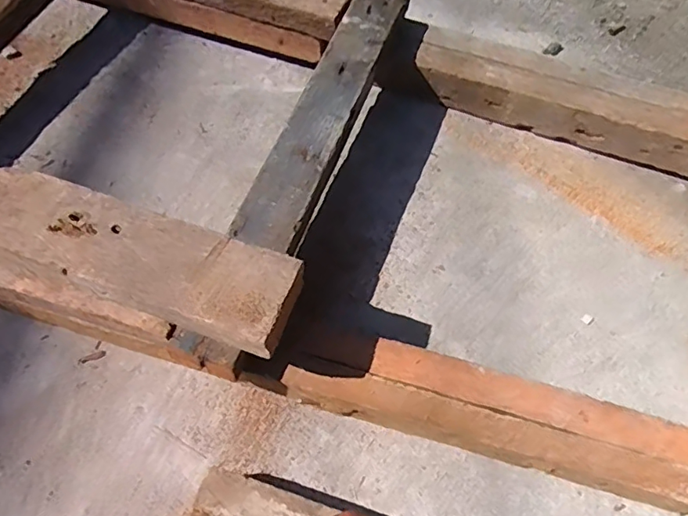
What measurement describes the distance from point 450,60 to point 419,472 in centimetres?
53.1

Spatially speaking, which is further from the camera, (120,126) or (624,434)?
(120,126)

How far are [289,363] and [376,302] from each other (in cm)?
13.9

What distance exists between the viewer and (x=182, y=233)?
442 mm

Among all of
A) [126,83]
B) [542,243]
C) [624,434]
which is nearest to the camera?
[624,434]

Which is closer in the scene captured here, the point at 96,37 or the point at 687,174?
the point at 687,174

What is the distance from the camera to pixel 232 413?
498 mm

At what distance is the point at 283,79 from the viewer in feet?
2.536

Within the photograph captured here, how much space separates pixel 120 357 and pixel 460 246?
1.302 ft

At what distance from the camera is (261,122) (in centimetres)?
72.1

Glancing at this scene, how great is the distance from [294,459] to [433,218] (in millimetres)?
329

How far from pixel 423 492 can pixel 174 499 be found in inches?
8.85

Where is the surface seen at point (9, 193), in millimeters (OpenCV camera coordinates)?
(-283, -54, 439)

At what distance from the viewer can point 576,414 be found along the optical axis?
478mm

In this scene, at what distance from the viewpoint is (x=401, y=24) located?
71.9 cm

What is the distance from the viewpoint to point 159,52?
78.2 centimetres

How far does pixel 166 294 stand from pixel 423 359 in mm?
241

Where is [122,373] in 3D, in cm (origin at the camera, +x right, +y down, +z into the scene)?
(-21.9, 11.4, 50.6)

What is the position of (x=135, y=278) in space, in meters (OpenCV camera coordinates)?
(-0.167, 0.017, 0.415)

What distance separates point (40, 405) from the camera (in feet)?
1.590

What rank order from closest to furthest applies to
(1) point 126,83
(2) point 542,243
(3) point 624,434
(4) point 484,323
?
1. (3) point 624,434
2. (4) point 484,323
3. (2) point 542,243
4. (1) point 126,83

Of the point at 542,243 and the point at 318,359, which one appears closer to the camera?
the point at 318,359

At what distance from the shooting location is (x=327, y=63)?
64.7cm
